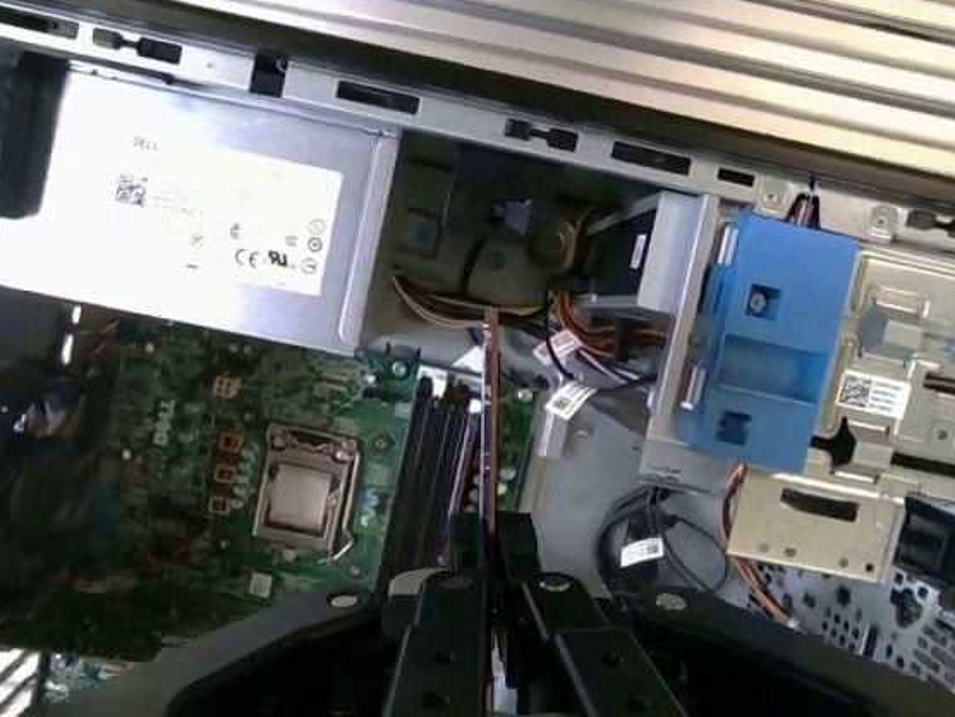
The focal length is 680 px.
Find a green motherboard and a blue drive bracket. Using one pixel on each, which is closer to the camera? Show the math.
Green motherboard: pixel (251, 456), depth ≈ 38.2 cm
Blue drive bracket: pixel (773, 303), depth ≈ 22.9 cm
Comparison: 22.9 < 38.2
Closer to the camera: blue drive bracket
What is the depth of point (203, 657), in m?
0.093
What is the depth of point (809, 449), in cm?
24.0
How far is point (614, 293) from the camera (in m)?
0.269
